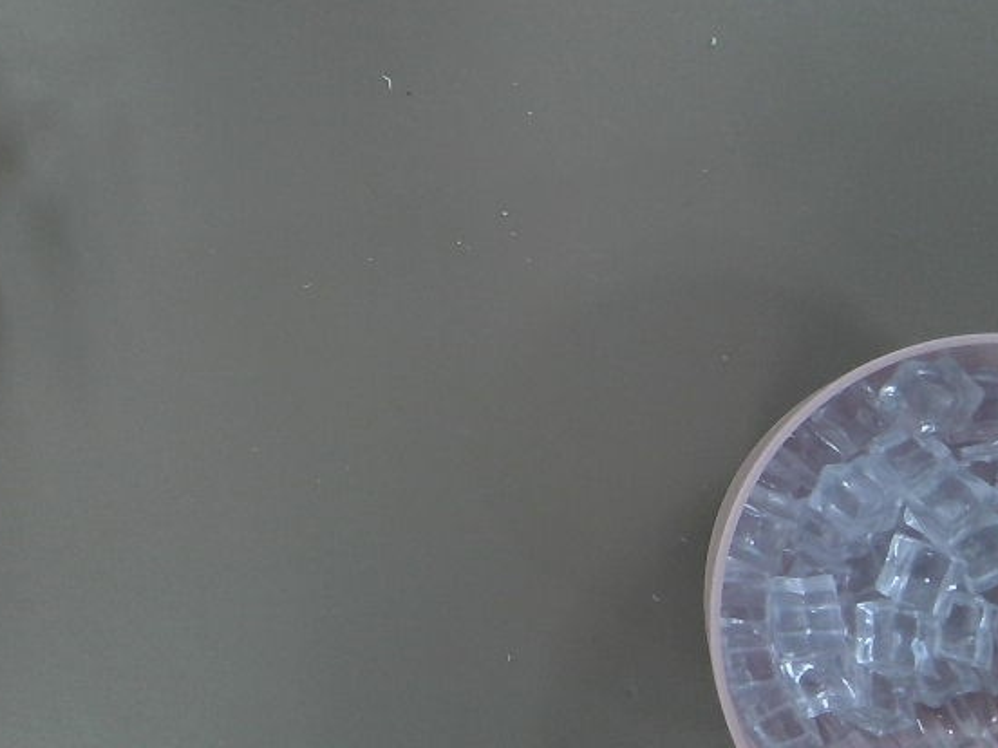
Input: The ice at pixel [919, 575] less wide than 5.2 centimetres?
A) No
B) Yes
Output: B) Yes
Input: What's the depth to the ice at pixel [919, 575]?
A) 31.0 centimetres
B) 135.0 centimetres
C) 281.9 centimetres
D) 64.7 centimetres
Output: A) 31.0 centimetres
